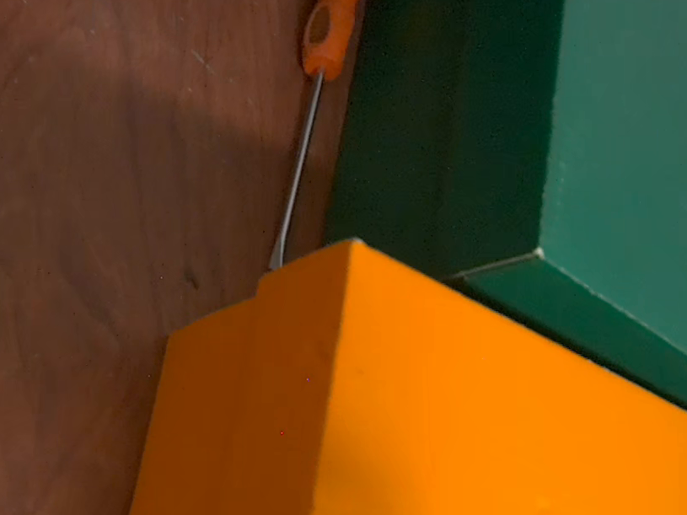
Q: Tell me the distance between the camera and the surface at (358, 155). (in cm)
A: 27.2 centimeters.
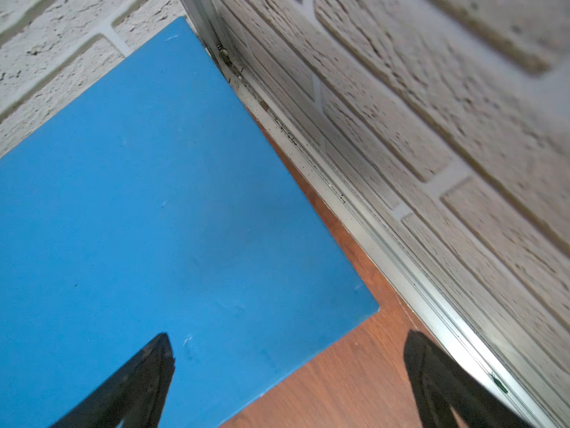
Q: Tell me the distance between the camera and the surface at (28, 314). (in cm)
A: 16.9 centimeters.
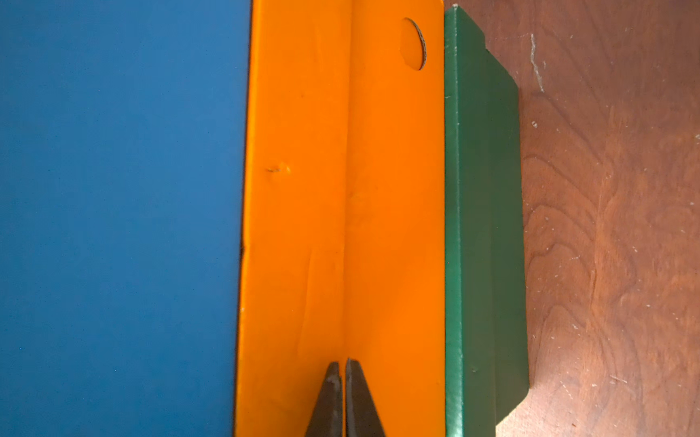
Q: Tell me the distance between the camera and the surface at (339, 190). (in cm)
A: 9.8 centimeters.
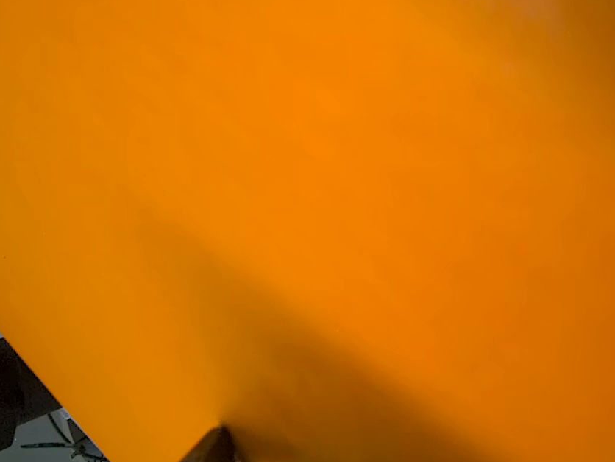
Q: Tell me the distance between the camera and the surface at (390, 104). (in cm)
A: 4.4 centimeters.
